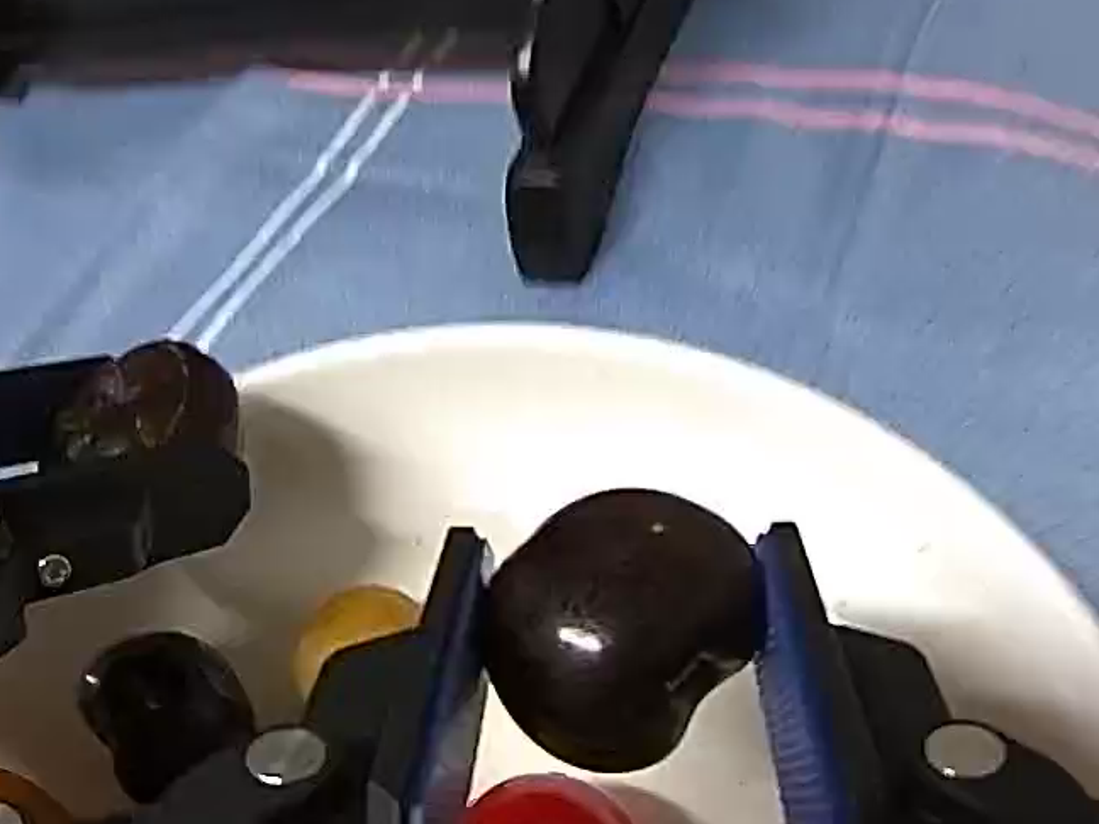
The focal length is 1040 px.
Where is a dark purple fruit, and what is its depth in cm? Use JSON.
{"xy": [628, 606], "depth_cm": 10.7}
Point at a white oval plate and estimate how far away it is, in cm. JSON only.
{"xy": [384, 445], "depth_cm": 20.5}
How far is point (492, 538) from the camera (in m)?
0.197
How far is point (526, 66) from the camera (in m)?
0.248
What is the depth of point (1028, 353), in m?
0.199
